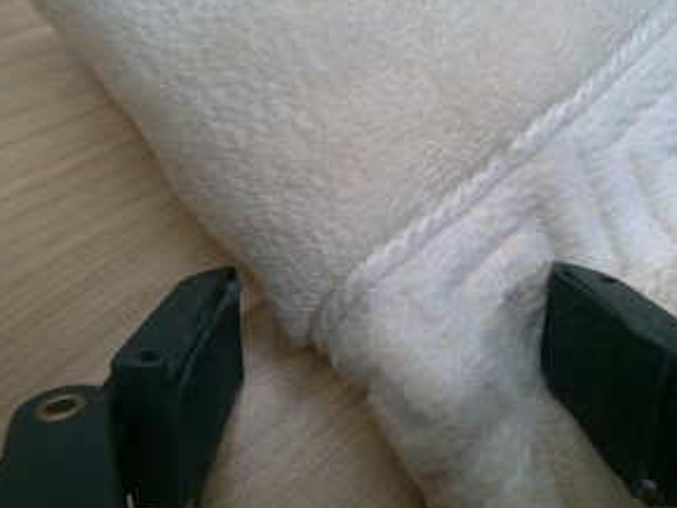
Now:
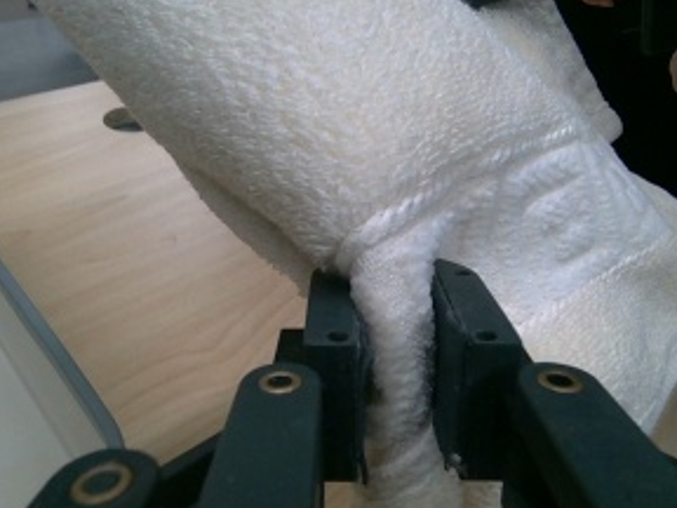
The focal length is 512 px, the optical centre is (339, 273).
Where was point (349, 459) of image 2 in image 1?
on the gripper
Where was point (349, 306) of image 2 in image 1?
on the gripper
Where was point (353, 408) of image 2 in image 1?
on the gripper
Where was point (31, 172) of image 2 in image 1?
out of view
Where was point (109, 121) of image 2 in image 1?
out of view
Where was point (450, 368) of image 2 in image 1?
on the gripper
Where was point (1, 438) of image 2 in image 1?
out of view
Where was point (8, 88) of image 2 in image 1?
out of view
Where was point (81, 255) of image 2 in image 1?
out of view
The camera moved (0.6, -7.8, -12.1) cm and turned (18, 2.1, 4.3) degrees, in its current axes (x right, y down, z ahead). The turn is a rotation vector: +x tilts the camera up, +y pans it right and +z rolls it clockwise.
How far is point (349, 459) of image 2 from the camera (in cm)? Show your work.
Match in image 1: it moves with the camera, so can't triangulate
Depth: about 8.2 cm
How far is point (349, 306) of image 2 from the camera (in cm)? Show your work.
Match in image 1: it moves with the camera, so can't triangulate
Depth: about 8.8 cm
